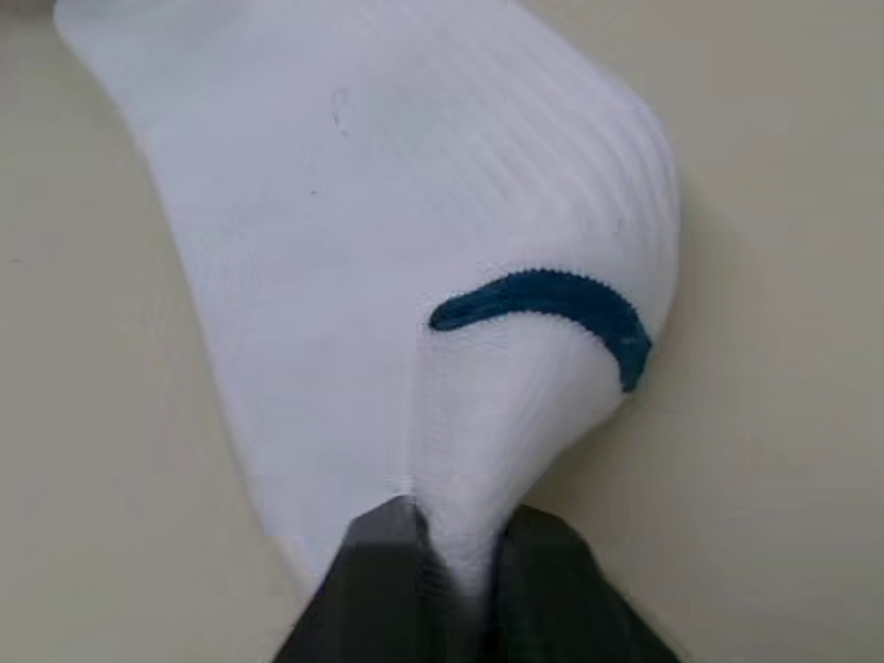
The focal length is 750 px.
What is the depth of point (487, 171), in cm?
12.2
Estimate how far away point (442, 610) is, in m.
0.081
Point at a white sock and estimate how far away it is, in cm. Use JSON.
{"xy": [367, 154], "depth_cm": 13.7}
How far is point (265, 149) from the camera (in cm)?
14.6
